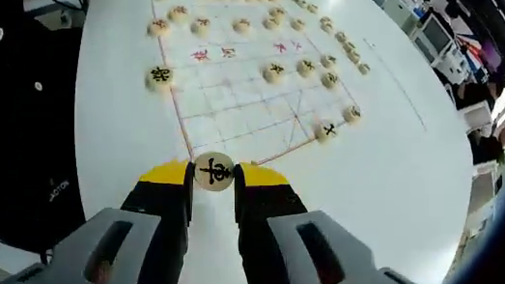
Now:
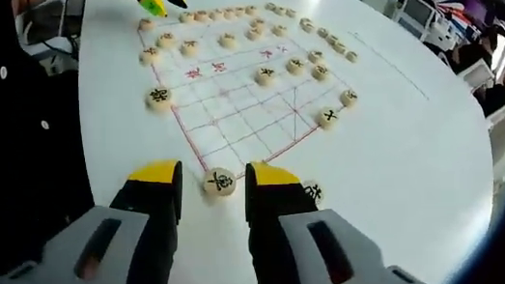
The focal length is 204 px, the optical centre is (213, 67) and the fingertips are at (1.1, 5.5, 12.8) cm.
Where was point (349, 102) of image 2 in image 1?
[351, 119]
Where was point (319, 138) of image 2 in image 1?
[314, 150]
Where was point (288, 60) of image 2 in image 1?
[300, 60]
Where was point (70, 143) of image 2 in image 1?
[63, 110]
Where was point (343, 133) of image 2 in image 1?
[339, 148]
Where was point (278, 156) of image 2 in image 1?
[270, 161]
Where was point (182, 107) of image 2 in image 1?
[182, 92]
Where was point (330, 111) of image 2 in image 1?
[331, 125]
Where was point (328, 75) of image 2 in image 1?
[337, 85]
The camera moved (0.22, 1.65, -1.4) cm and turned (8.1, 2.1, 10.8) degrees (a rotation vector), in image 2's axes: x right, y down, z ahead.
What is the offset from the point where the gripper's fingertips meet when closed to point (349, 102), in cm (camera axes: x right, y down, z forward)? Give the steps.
In image 1: (351, 119)
Lens distortion: too large to triangulate
Depth by eye ≈ 22.7 cm
Right of the camera ≈ 18.1 cm
Down from the camera ≈ 4.8 cm
Offset = (right, down, depth) − fingertips = (18.1, 4.8, 22.7) − (1.1, 5.5, 12.8) = (17.0, -0.7, 9.9) cm
If I closed now, would that point be between the fingertips? no
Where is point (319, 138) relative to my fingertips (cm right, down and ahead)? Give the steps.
In image 1: (314, 150)
Lens distortion: large, but it mostly cancels out here
Without the rotation = (314, 150) rotated by (-8.1, -2.1, -10.8) degrees = (328, 162)
Parallax in y = 162 − 138 = 24 px
Pixels from centre = 162 − 67 = 95 px
Depth = (focal length × move down − pixels from centre × move ahead) / parallax = (204 × 1.65 − 95 × (-1.4)) / 24 = (336.6 − (-133)) / 24 = 469.6 / 24 = 19.6 cm
Right of the camera ≈ 11.7 cm
Down from the camera ≈ 8.0 cm
Offset = (right, down, depth) − fingertips = (11.7, 8.0, 19.6) − (1.1, 5.5, 12.8) = (10.6, 2.5, 6.8) cm
If I closed now, would that point be between the fingertips? no
